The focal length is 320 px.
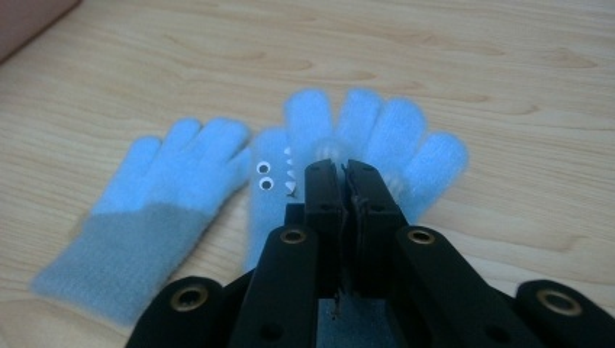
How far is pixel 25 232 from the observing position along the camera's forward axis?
7.05 inches

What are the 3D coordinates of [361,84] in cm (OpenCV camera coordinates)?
(4.2, -6.7, 23.9)

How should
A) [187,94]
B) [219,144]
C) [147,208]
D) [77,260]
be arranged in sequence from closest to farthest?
[77,260] < [147,208] < [219,144] < [187,94]

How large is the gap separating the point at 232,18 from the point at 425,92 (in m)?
0.188

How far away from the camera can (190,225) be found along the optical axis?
0.166m

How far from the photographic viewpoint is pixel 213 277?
16.3 cm

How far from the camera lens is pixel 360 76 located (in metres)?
0.245

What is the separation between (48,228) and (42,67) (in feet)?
0.528

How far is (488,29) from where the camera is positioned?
27.4 cm

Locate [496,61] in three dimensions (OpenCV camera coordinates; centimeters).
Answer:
(15.2, -9.0, 25.1)

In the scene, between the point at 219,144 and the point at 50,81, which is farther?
the point at 50,81

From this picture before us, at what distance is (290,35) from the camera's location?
276 mm

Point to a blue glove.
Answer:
(377, 137)

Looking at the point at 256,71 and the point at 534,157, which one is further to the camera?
the point at 256,71

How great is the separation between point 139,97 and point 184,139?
0.228ft

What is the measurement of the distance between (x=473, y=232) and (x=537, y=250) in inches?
1.28

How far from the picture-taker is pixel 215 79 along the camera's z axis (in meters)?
0.246

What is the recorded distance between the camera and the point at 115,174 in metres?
0.191
